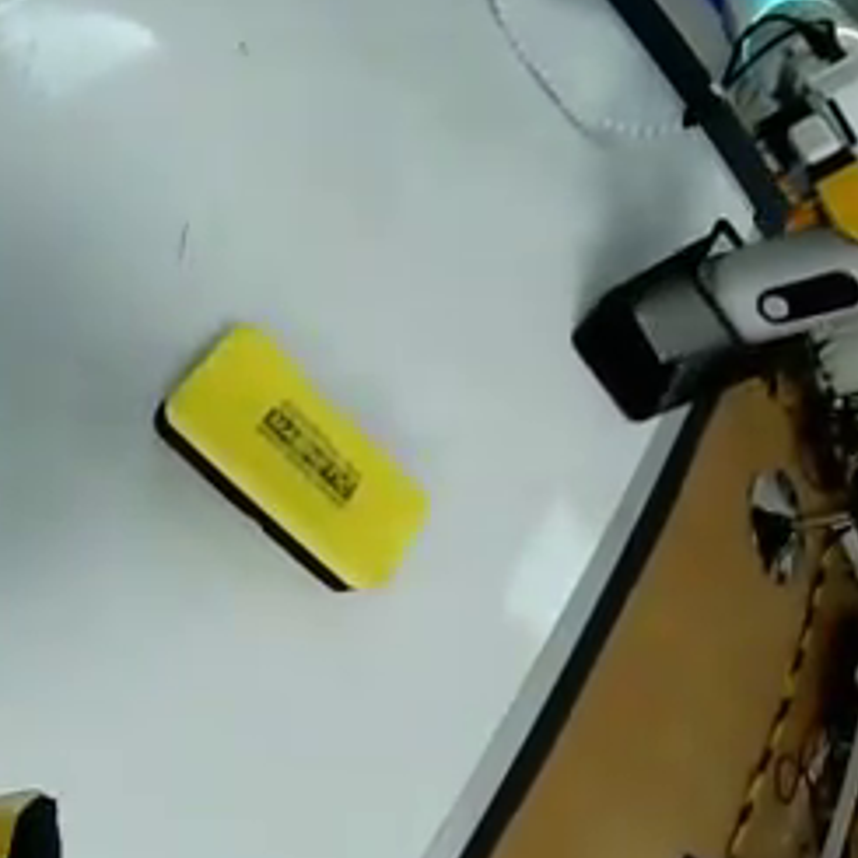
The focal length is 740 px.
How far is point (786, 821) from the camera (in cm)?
198.4
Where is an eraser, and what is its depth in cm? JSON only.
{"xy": [292, 460], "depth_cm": 27.0}
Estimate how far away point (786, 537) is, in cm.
222.7
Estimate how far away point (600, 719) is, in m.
1.533
